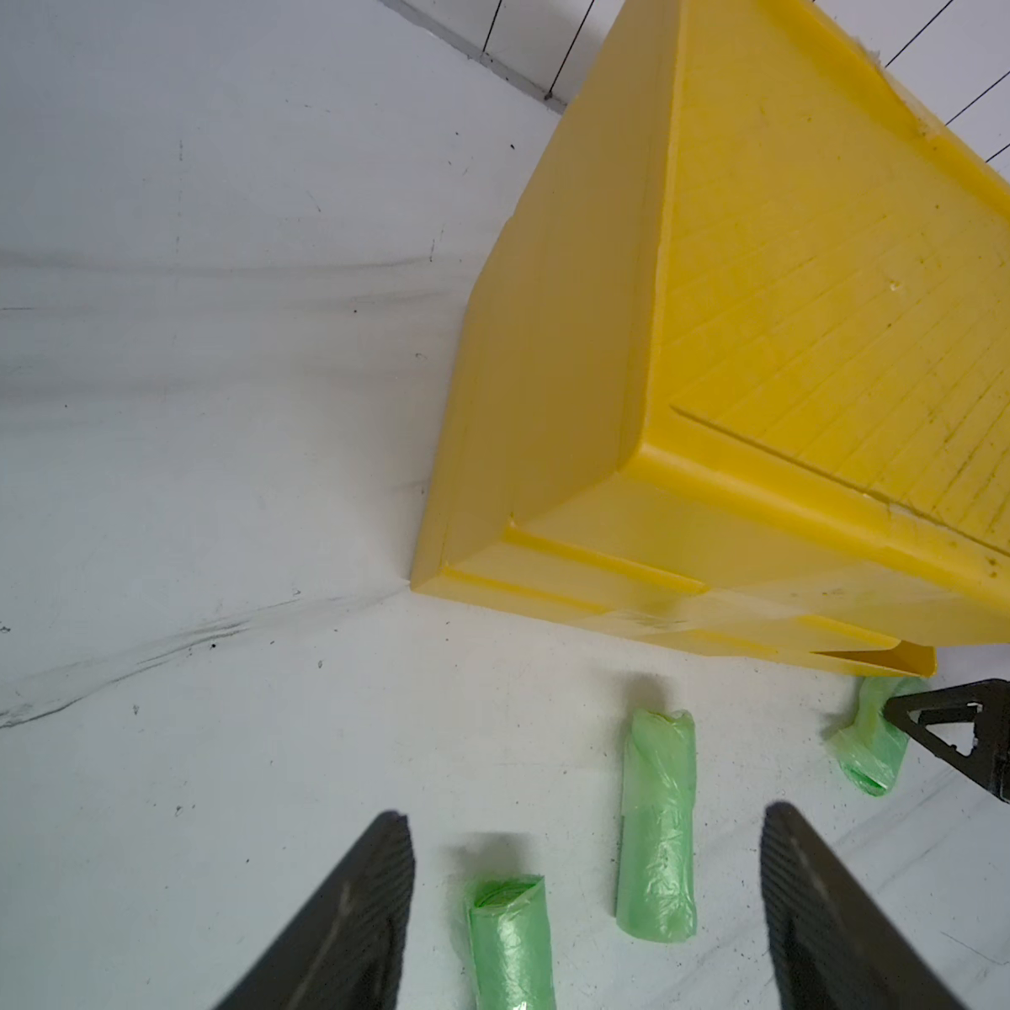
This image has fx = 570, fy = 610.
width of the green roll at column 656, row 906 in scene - 0.039 m
